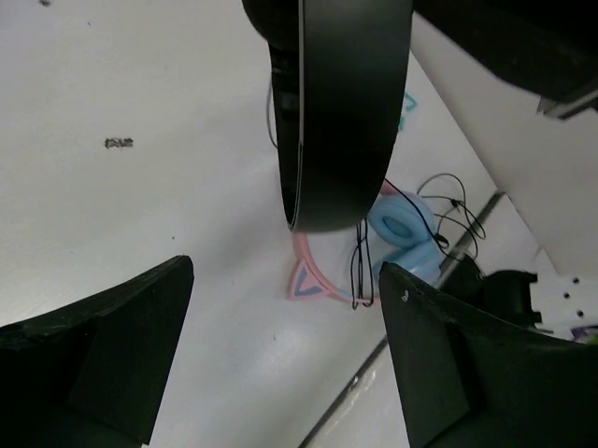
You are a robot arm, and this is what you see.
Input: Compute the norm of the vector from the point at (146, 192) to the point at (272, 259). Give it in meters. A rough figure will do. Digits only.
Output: 0.16
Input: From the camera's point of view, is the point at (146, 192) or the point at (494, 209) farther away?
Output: point at (494, 209)
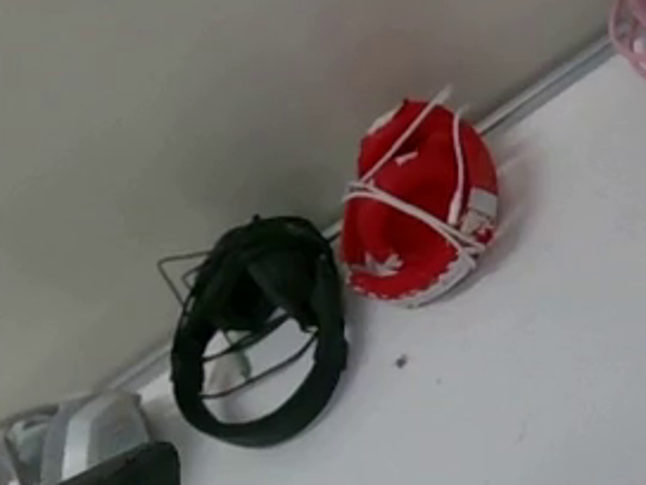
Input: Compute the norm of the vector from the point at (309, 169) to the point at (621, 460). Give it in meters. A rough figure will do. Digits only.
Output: 0.38
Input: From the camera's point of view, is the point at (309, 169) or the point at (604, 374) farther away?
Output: point at (309, 169)
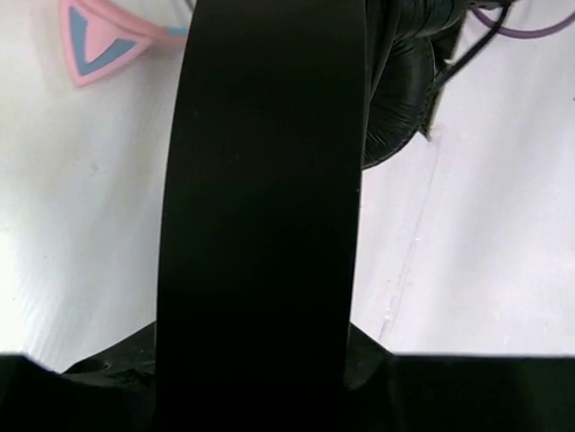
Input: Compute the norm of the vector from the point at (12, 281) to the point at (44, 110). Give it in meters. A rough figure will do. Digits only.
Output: 0.10
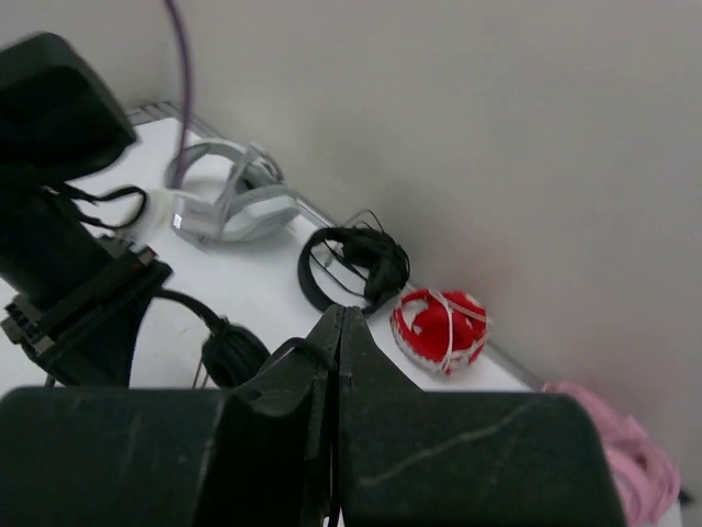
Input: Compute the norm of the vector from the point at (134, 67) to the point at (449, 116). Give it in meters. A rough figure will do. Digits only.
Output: 0.59
